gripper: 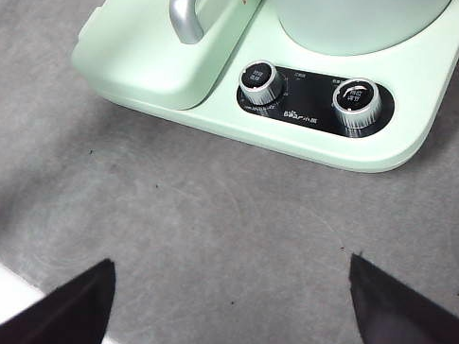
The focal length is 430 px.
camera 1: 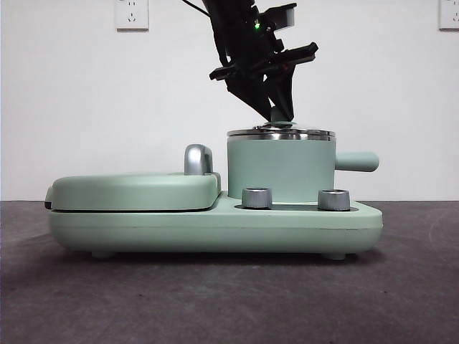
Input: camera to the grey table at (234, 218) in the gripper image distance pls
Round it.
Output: 15 in
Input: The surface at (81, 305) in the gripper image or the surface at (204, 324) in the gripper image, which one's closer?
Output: the surface at (81, 305) in the gripper image
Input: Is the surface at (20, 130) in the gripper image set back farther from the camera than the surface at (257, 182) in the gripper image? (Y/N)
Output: Y
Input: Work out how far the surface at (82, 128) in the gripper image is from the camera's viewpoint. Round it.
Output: 20 in
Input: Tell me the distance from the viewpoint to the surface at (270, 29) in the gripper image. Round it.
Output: 16 in
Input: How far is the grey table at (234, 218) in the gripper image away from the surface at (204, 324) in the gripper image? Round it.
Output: 4 in
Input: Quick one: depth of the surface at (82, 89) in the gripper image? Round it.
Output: 22 in
